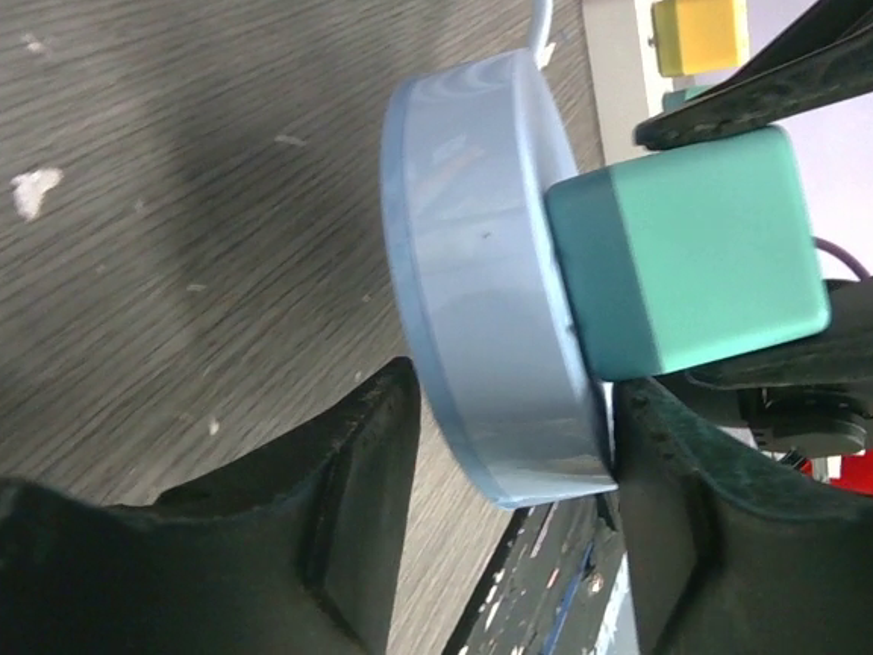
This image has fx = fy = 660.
Would the teal plug at column 681, row 231 need a longer hook than the yellow plug at column 699, row 21 to pull it in to the camera? Answer: no
In the camera image, which side of the yellow plug at column 699, row 21, right or left, is the one farther from the gripper? Answer: right
Flicking between left and right images of a stereo camera here, which would appear to jump less: the yellow plug at column 699, row 21 or the teal plug at column 681, row 231? Answer: the yellow plug
